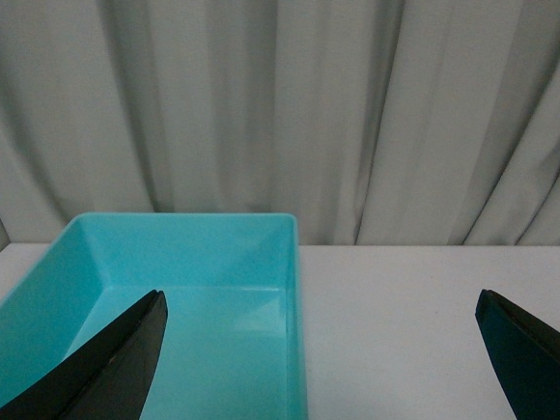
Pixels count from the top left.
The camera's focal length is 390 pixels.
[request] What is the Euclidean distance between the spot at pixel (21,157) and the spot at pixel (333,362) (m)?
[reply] Just about 0.436 metres.
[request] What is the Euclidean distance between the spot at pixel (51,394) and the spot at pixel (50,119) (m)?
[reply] Just about 0.471 metres.
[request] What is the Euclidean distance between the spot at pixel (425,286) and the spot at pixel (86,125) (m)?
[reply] Just about 0.450 metres.
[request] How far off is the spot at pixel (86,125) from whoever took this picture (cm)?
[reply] Approximately 43.6 centimetres.
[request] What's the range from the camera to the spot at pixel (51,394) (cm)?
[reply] Close to 6.4 centimetres.
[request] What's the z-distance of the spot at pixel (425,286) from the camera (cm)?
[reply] 48.4 centimetres or so.
